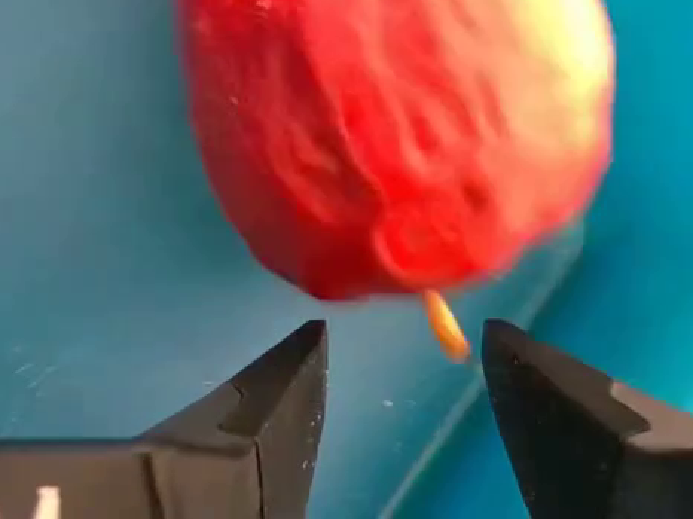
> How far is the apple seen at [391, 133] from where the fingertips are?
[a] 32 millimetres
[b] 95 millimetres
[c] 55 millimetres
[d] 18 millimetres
c
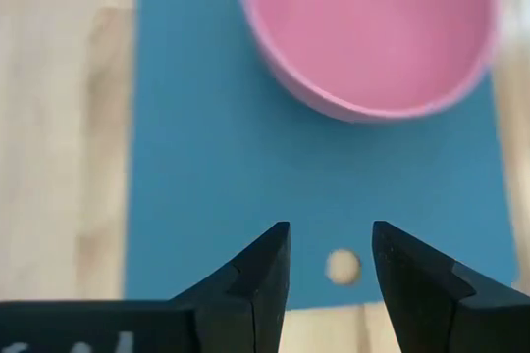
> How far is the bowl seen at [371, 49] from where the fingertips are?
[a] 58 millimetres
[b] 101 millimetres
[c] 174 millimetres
c
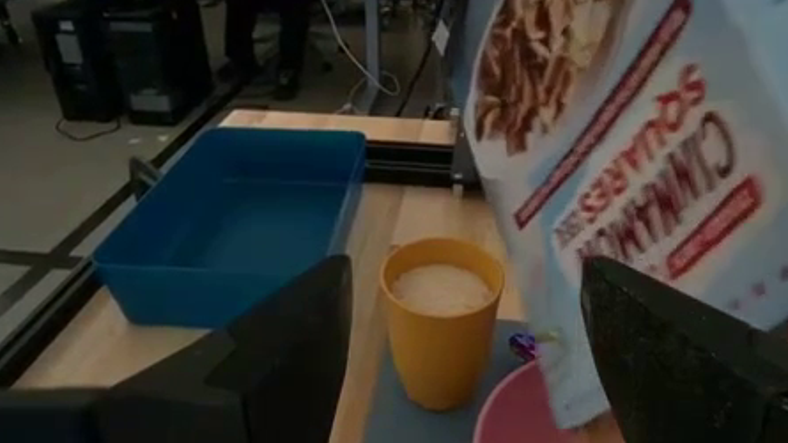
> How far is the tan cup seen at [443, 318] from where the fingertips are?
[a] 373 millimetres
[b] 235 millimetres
b
